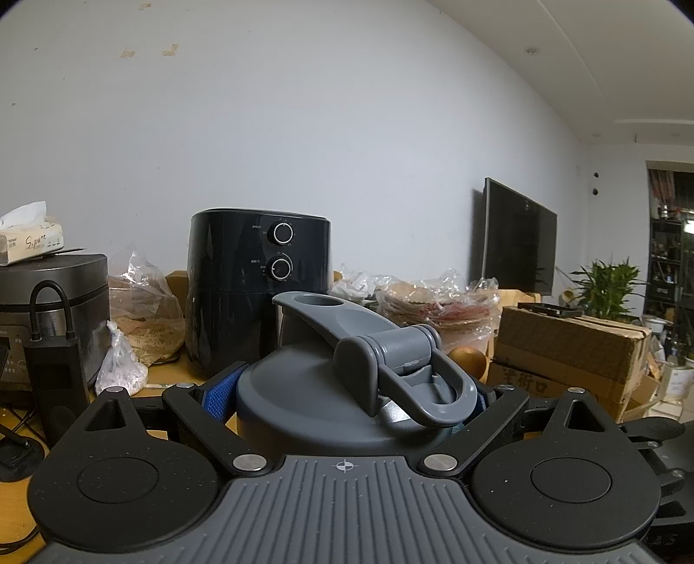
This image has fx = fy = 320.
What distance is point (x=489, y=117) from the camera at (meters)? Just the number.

1.49

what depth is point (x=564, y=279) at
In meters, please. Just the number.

2.24

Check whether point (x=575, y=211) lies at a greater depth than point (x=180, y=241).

yes

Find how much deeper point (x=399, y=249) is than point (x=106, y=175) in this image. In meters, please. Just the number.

0.59

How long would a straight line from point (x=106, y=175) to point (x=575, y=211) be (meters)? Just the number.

3.25

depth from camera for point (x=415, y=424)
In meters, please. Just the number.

0.09

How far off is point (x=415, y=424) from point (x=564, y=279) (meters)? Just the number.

2.81

